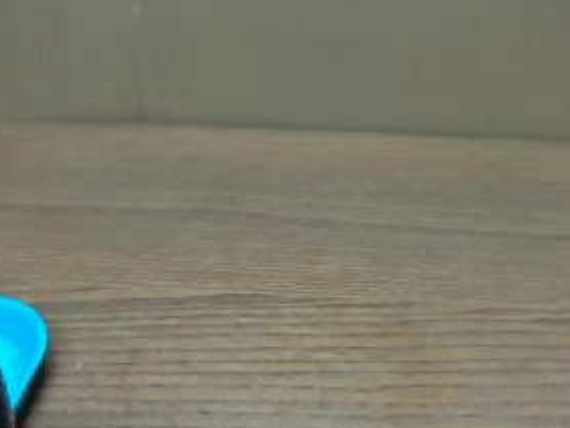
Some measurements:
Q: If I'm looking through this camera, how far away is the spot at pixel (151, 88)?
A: Approximately 62.5cm.
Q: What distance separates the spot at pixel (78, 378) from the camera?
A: Close to 35.4cm.
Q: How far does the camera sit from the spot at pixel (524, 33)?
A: Roughly 55.5cm from the viewpoint.
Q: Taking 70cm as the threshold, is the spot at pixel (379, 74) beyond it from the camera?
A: no
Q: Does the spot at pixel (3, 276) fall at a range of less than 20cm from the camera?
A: no
